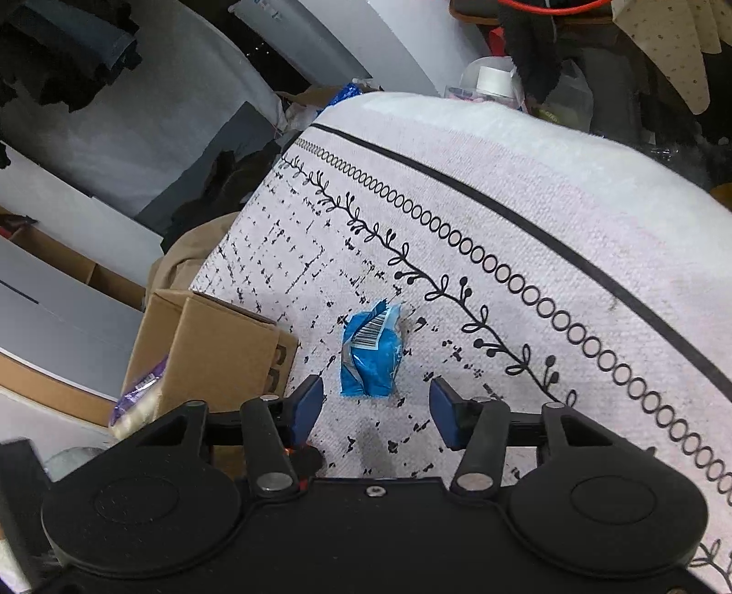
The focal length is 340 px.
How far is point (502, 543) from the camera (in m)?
0.040
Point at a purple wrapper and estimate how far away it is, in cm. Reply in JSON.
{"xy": [140, 393], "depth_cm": 25.0}
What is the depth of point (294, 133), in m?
1.336
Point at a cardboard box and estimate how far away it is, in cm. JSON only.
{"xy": [215, 352], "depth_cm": 19.3}
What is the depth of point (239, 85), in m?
1.467
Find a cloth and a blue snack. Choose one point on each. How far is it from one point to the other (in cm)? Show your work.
Cloth: pixel (526, 220), depth ≈ 17.7 cm
Blue snack: pixel (372, 354), depth ≈ 18.5 cm
Gap across the image ≈ 11.6 cm
Depth gap = 18.5 − 17.7 = 0.8 cm
Total distance = √(gap across the image² + depth gap²) = √(11.6² + 0.8²) = 11.6 cm
